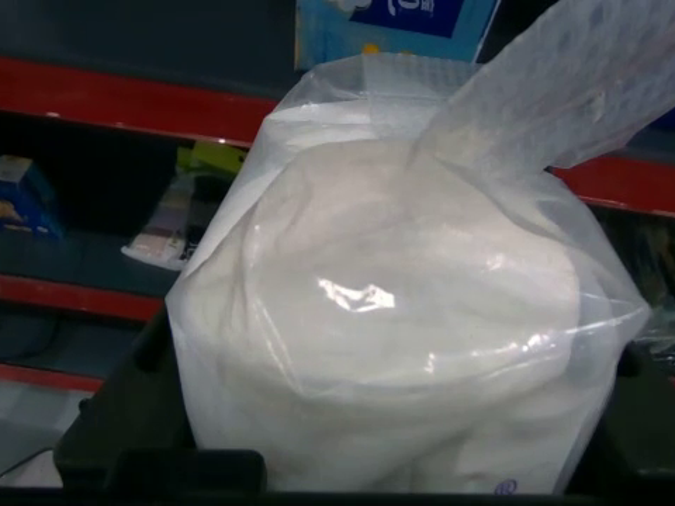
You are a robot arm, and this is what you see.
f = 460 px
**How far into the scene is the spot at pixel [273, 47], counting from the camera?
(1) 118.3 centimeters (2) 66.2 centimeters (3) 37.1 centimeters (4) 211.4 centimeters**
(3) 37.1 centimeters

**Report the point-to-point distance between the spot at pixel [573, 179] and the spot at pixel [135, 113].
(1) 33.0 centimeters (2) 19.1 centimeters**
(1) 33.0 centimeters

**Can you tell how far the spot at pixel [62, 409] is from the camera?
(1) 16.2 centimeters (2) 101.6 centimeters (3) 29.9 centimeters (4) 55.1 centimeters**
(2) 101.6 centimeters

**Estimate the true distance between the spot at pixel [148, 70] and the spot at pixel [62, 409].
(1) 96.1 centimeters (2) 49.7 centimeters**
(1) 96.1 centimeters

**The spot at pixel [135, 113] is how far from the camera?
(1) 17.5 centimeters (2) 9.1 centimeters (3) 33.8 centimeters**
(3) 33.8 centimeters

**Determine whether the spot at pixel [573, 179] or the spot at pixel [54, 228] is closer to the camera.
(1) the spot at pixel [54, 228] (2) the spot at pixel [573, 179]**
(2) the spot at pixel [573, 179]

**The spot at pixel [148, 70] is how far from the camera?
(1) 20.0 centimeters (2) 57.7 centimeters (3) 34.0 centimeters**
(3) 34.0 centimeters

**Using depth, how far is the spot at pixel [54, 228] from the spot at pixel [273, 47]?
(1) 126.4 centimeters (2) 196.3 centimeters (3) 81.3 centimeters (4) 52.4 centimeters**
(4) 52.4 centimeters

